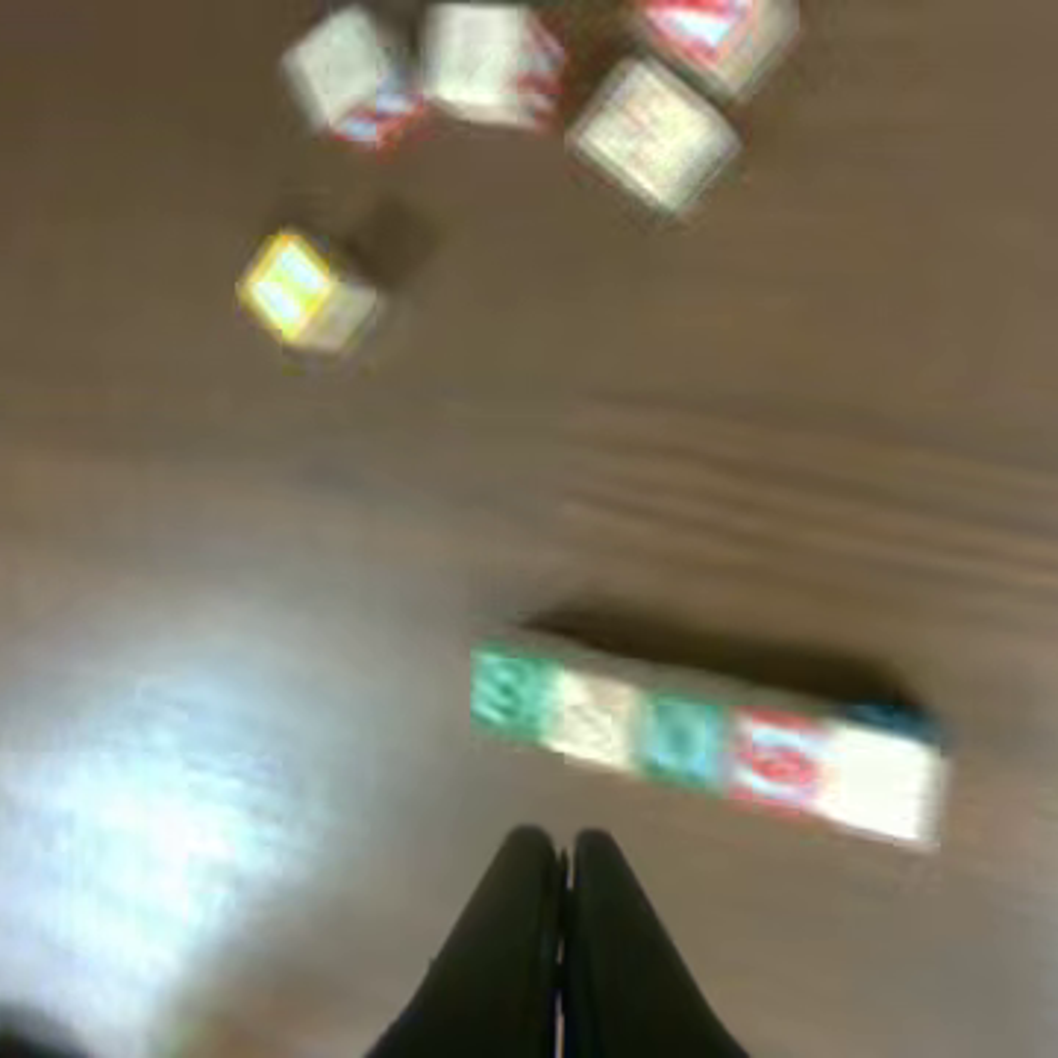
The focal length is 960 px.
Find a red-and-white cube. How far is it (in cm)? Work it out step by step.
Pixel: (345, 69)
Endpoints: (305, 108), (402, 59)
Span in pixels = sqrt((402 - 305)^2 + (108 - 59)^2) = 109 px
Actual span ≈ 3.9 cm
Depth = focal length * actual span / span in pixels = 960 * 3.9 / 109 = 34.3 cm
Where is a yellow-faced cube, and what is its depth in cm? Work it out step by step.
Pixel: (307, 295)
Endpoints: (253, 260), (357, 336)
Span in pixels = sqrt((357 - 253)^2 + (336 - 260)^2) = 129 px
Actual span ≈ 4.7 cm
Depth = focal length * actual span / span in pixels = 960 * 4.7 / 129 = 35.0 cm
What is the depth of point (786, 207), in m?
0.311
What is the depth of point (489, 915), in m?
0.073
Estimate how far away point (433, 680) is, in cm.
37.0
